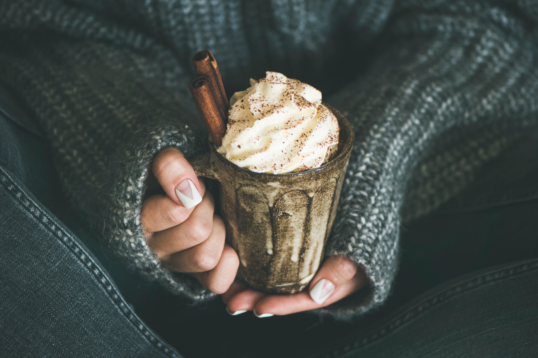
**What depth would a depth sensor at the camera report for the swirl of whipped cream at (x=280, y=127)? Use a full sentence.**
The distance from the camera to the swirl of whipped cream at (x=280, y=127) is 23.4 centimeters.

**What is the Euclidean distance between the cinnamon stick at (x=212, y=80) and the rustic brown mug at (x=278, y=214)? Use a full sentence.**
A straight line from the cinnamon stick at (x=212, y=80) to the rustic brown mug at (x=278, y=214) would be 8.7 centimeters long.

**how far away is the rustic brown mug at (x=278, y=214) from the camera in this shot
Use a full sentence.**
In this image, the depth of the rustic brown mug at (x=278, y=214) is roughly 23.6 centimeters.

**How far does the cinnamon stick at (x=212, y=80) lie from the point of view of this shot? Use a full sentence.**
Relative to the camera, the cinnamon stick at (x=212, y=80) sits at a depth of 23.3 centimeters.

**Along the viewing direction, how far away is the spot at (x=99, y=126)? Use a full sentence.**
The range from the camera to the spot at (x=99, y=126) is 32.2 centimeters.

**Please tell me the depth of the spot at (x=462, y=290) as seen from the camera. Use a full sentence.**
In camera coordinates, the spot at (x=462, y=290) has a depth of 30.6 centimeters.

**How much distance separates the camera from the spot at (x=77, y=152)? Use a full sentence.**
The spot at (x=77, y=152) lies at roughly 32.6 centimeters from the camera.

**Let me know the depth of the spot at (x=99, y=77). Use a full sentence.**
From where the picture was taken, the spot at (x=99, y=77) is about 35.4 centimeters away.

